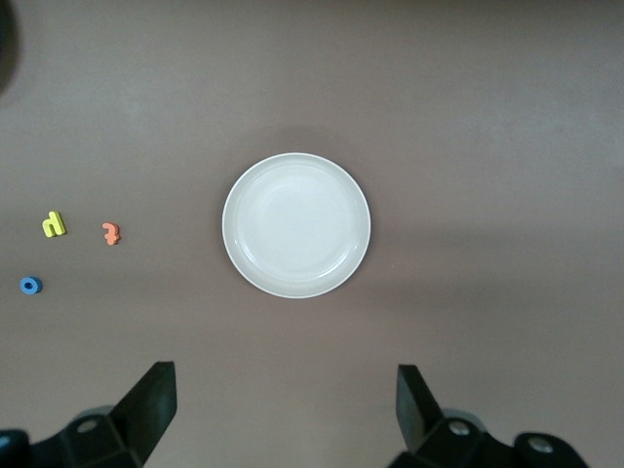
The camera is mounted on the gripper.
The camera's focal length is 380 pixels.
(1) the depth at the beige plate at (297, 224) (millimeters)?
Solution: 524
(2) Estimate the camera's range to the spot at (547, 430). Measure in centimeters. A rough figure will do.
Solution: 59
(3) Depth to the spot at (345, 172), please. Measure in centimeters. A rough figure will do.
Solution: 49
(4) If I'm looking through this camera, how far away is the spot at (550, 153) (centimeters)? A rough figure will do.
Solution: 51
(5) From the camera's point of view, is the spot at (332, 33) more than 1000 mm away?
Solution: no
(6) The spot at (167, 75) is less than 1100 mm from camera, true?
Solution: yes
